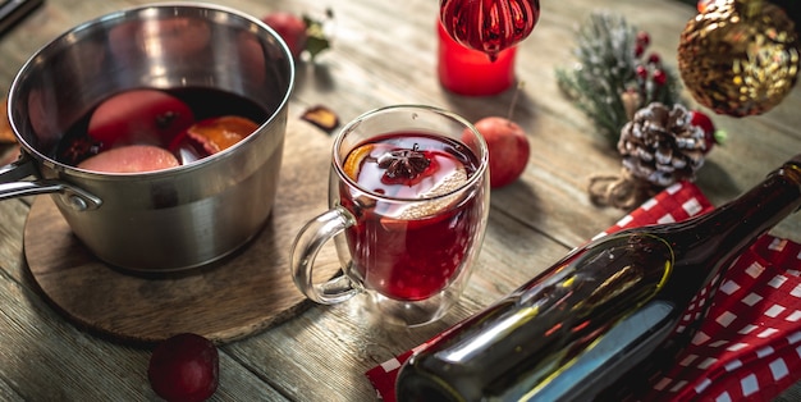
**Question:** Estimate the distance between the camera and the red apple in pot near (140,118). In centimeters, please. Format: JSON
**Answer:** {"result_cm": 73.4}

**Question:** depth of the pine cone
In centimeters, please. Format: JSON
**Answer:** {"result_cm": 75.1}

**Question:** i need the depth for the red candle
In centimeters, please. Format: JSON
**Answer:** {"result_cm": 83.0}

